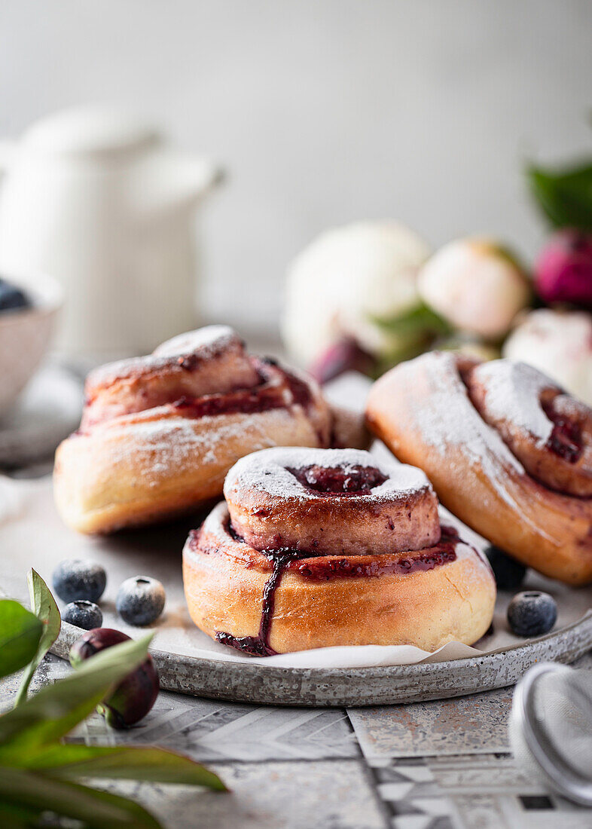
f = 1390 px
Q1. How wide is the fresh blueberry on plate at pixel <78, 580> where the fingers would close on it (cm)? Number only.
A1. 1.8

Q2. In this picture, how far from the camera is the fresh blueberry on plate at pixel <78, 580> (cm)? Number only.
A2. 44.3

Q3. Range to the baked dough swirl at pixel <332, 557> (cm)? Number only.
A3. 40.4

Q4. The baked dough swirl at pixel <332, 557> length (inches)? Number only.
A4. 3.6

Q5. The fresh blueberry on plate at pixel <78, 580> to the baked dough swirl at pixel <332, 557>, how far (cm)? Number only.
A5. 8.9

